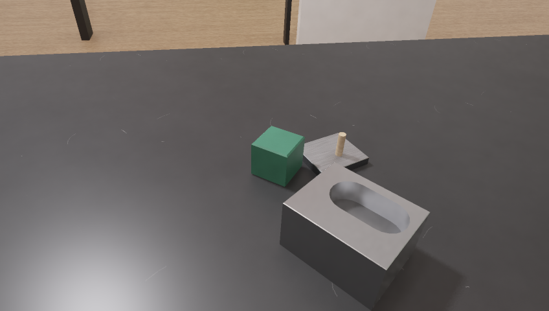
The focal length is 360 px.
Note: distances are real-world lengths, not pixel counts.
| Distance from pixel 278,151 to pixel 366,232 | 12 cm |
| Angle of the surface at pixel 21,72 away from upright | 90° |
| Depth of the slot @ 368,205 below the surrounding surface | 2 cm |
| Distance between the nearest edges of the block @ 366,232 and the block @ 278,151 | 4 cm |
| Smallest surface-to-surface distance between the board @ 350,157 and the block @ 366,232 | 3 cm |
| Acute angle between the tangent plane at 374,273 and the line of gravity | 0° |
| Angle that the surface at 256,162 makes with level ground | 90° |
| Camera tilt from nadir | 53° |
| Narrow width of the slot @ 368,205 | 4 cm |
